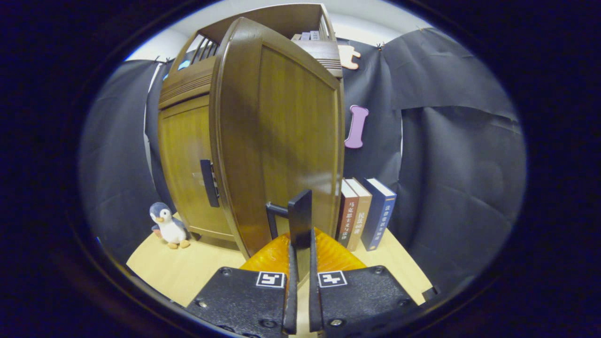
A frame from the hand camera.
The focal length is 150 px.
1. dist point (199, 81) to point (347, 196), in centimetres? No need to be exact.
about 56 cm
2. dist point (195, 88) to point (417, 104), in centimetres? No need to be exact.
about 102 cm
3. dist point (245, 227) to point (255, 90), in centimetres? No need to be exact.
about 14 cm
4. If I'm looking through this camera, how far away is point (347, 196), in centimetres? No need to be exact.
about 39 cm
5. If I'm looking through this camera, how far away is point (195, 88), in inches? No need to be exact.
about 10 in
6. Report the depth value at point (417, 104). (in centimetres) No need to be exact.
about 58 cm
